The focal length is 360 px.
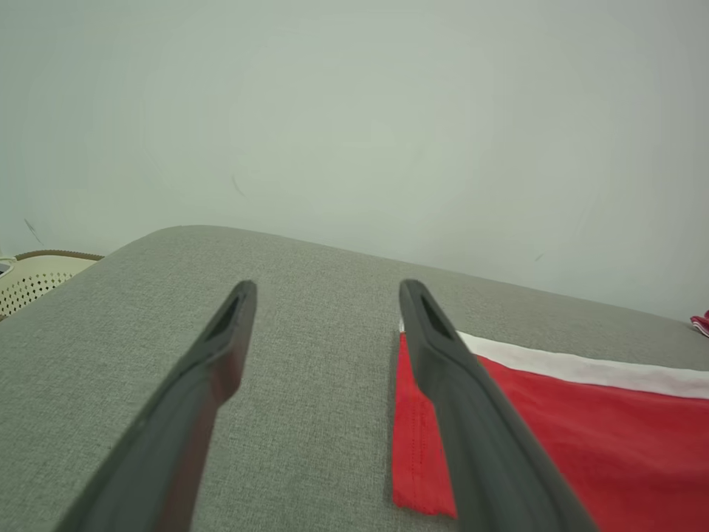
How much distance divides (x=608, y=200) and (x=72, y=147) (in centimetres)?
91.4

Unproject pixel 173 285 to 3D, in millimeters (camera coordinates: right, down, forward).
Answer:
(-174, 19, 330)

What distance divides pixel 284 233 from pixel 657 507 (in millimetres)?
555

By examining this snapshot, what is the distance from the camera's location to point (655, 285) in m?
0.65

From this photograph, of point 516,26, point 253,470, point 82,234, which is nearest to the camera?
point 253,470

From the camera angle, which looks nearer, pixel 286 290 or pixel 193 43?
pixel 286 290

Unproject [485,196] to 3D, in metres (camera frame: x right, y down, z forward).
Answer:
(0.210, -0.112, 0.599)

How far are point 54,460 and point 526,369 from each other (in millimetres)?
321

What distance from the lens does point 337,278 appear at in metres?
0.39

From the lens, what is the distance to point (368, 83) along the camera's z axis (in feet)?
1.77

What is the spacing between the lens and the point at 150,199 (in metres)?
0.62

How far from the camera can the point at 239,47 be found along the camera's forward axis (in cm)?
52.3

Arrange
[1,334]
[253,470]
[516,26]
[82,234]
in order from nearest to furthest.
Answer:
[253,470], [1,334], [516,26], [82,234]

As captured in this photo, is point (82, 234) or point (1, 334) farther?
point (82, 234)

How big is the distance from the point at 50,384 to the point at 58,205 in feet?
1.91

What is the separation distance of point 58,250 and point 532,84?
884 millimetres

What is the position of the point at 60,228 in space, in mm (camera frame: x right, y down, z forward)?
(-576, -73, 643)

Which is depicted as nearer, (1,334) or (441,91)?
(1,334)

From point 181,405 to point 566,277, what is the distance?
706 mm

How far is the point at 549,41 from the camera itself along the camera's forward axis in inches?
20.12

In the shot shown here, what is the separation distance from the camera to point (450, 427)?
0.241ft

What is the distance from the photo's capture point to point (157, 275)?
0.34 meters

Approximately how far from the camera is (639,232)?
0.61m
